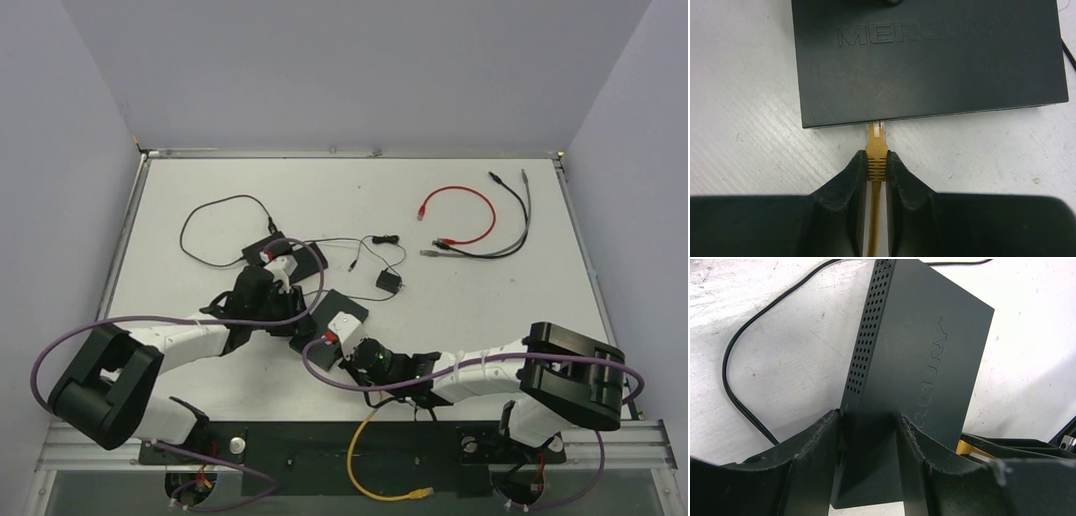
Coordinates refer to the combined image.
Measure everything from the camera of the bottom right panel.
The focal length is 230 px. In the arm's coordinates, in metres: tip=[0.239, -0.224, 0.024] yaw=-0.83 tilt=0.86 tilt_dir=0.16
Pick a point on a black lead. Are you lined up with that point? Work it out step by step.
Black lead: pixel (725, 372)
Going straight down, the gripper lands at: (867, 416)
Gap right in the picture ≈ -0.075 m
Gap up in the picture ≈ 0.031 m
Picture right, in the arm's axes = (cos(yaw), sin(yaw)) = (cos(-0.83), sin(-0.83)) = (0.675, -0.738)
Picture up, in the arm's axes = (-sin(yaw), cos(yaw)) = (0.738, 0.675)
Move = gap right · picture right + gap up · picture up = -0.075 · (0.675, -0.738) + 0.031 · (0.738, 0.675) = (-0.028, 0.076) m
Goal = tip + move = (0.239, -0.224) + (-0.028, 0.076) = (0.211, -0.148) m
Distance to move = √((-0.028)² + 0.076²) = 0.081 m
Lined up (within 0.02 m)? 0.081 ≥ 0.02, so no
